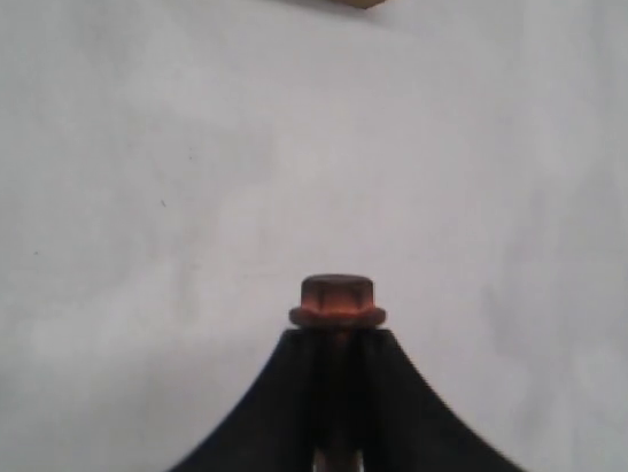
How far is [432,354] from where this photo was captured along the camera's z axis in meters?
0.318

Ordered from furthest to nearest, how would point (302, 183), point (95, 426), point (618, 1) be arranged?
point (618, 1)
point (302, 183)
point (95, 426)

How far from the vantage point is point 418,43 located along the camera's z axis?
327mm

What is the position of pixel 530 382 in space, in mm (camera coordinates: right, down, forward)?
(143, 97, 374)

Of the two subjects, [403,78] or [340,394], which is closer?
[340,394]

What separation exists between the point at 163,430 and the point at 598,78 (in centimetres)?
42.7

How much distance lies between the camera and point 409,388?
90 mm

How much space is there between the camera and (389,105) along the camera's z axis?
310mm

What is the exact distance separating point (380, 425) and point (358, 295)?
0.099ft

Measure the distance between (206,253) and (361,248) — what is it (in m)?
0.087

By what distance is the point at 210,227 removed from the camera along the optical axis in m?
0.240

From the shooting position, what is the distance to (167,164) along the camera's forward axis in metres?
0.230

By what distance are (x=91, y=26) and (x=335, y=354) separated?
171 mm

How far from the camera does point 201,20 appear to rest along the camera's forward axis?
0.243 meters

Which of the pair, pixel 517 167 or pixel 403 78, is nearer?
pixel 403 78

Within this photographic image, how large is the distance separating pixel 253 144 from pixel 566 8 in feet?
1.036

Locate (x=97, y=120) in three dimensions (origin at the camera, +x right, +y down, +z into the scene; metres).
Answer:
(-0.081, -0.043, 0.215)

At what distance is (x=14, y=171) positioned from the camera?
19.7 cm

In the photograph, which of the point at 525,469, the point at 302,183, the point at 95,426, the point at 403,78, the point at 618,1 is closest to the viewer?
the point at 95,426

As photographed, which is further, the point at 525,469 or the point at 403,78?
the point at 525,469

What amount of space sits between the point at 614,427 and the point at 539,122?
0.793 ft

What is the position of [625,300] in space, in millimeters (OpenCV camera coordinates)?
(255, 53, 463)

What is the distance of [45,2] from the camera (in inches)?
8.10
